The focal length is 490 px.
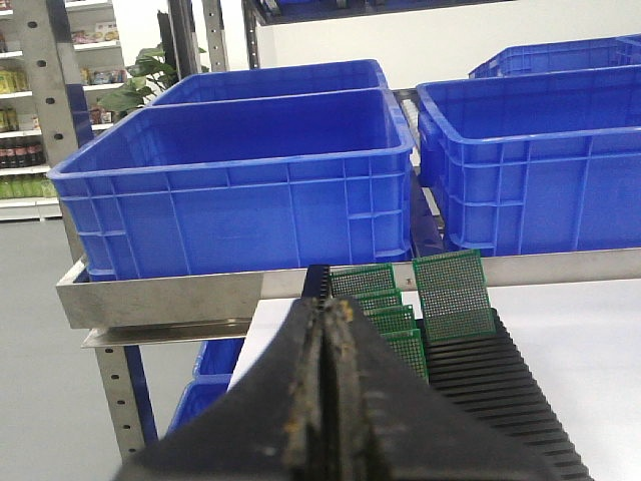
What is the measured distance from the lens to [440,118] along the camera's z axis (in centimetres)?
62.6

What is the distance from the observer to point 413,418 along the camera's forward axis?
6.4 cm

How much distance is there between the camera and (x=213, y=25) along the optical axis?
163.3 cm

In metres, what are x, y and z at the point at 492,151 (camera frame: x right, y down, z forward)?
(0.184, -0.074, 0.534)

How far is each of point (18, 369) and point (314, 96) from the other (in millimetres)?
1750

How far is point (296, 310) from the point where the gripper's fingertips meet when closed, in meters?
0.019

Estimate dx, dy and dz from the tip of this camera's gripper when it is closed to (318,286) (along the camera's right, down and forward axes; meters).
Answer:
(-0.001, 0.023, 0.301)

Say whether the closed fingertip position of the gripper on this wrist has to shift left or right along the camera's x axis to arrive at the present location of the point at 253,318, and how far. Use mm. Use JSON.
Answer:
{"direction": "left", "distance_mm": 77}

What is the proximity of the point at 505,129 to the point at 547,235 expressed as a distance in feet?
1.007

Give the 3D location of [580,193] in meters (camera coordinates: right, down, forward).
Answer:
(0.289, -0.029, 0.556)

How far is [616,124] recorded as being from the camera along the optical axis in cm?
82.2

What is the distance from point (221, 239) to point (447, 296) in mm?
278

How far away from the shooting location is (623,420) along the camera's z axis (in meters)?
0.377

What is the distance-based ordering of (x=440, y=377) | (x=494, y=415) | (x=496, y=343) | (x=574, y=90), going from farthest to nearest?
(x=574, y=90) → (x=496, y=343) → (x=440, y=377) → (x=494, y=415)

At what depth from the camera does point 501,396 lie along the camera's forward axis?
1.187 ft

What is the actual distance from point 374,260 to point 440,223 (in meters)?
0.127

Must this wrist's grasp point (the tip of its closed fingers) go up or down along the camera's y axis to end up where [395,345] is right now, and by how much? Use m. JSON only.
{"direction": "down", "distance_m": 0.051}

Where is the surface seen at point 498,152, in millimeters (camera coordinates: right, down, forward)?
(191, -73, 534)

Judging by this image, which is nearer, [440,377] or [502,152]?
[440,377]

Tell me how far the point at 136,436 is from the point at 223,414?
89.1cm

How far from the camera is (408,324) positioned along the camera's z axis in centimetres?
36.7

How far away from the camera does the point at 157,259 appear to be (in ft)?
1.974

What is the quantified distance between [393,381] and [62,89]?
740 mm

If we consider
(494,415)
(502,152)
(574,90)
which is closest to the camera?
(494,415)

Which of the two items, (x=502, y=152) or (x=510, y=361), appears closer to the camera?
(x=510, y=361)

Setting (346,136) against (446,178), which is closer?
(446,178)

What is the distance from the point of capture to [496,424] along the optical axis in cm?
33.7
